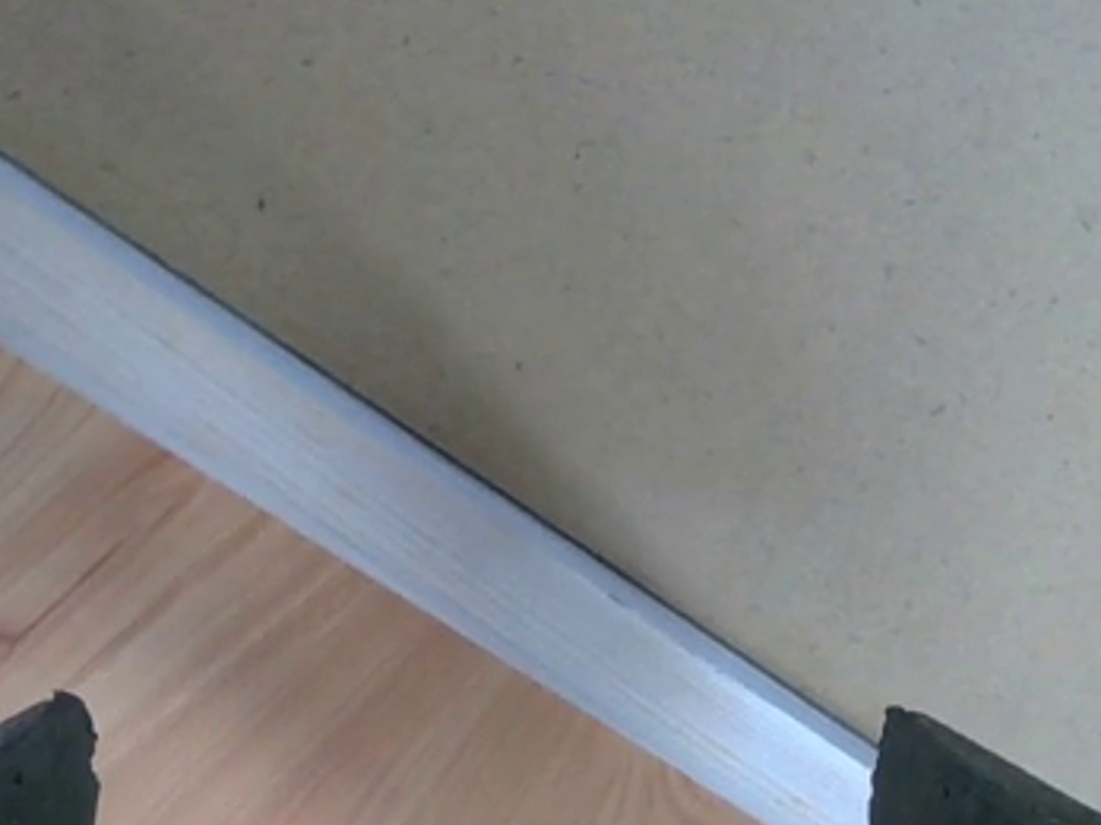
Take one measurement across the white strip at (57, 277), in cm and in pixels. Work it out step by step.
True span: about 1.9 cm
Edges: (13, 348), (92, 223)
Span in the image = sqrt((92 - 13)^2 + (348 - 223)^2) = 148 px
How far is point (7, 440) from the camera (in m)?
0.177
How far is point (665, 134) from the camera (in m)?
0.164
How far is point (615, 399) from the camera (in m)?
0.179
